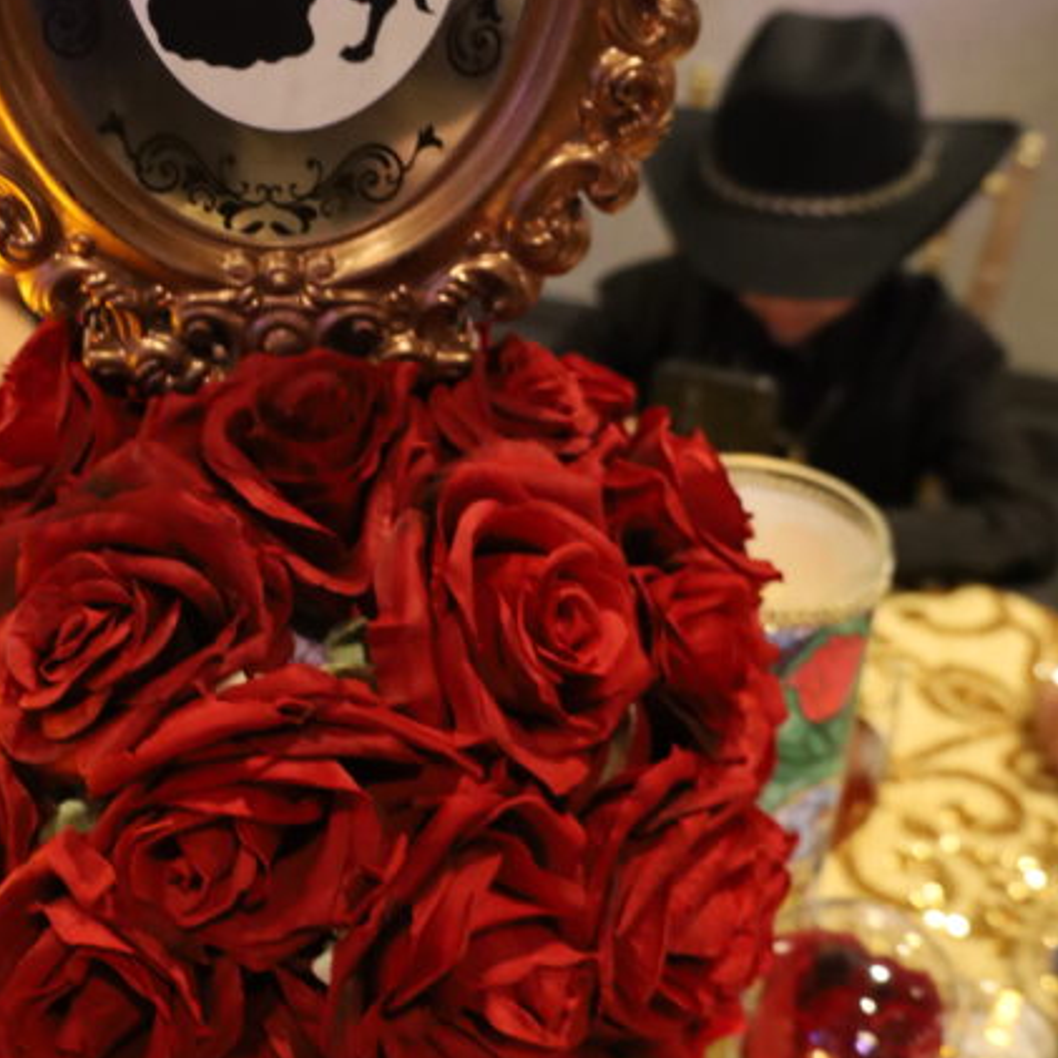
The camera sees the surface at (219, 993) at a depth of 17.7 in.
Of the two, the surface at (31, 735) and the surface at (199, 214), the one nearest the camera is the surface at (31, 735).
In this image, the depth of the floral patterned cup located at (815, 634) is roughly 24.7 in.
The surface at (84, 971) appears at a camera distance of 17.6 in.
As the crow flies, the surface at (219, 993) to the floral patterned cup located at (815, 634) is 9.7 in.
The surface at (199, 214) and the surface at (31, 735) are 5.8 in apart.
